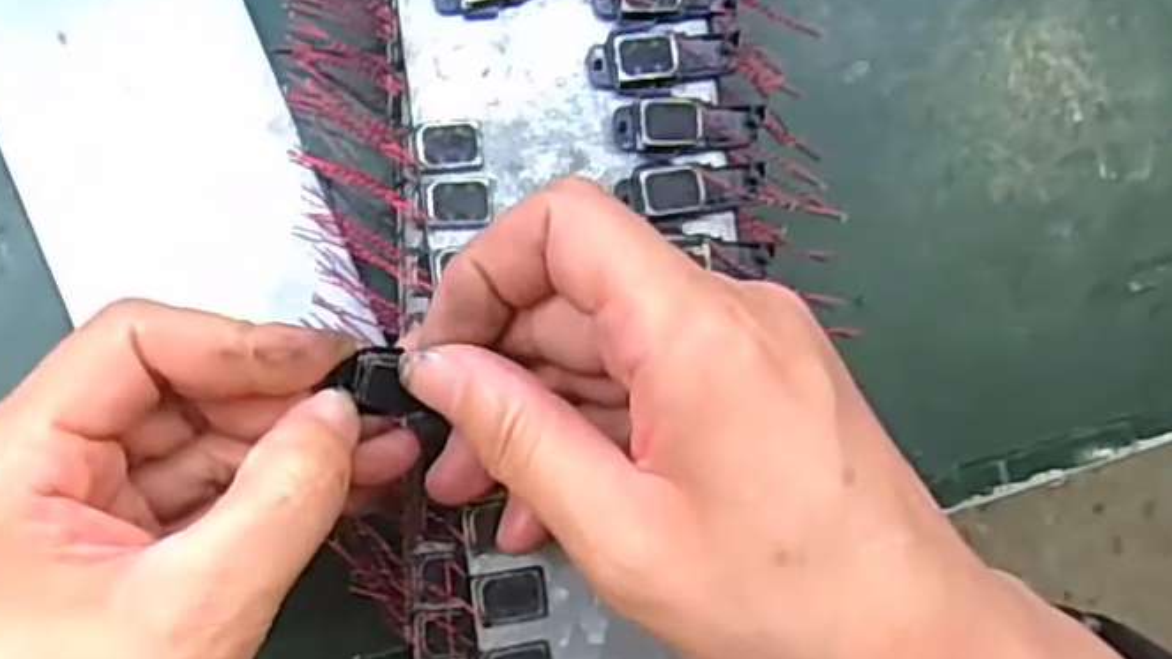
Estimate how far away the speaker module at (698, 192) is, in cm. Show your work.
Opposite edges: (615, 194), (762, 180)
True span ≈ 3.8 cm
Apparent span = √((762 - 615)² + (194 - 180)²) = 148 px
Focal length ≈ 1100 px
Depth = focal length · true span / apparent span = 1100 · 3.8 / 148 = 28.2 cm
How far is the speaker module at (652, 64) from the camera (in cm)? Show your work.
Opposite edges: (585, 64), (738, 49)
True span ≈ 4.0 cm
Apparent span = √((738 - 585)² + (64 - 49)²) = 154 px
Depth = focal length · true span / apparent span = 1100 · 4.0 / 154 = 28.6 cm
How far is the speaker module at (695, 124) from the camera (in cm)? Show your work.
Opposite edges: (611, 124), (760, 124)
True span ≈ 3.9 cm
Apparent span = 760 - 611 = 149 px
Depth = focal length · true span / apparent span = 1100 · 3.9 / 149 = 28.8 cm
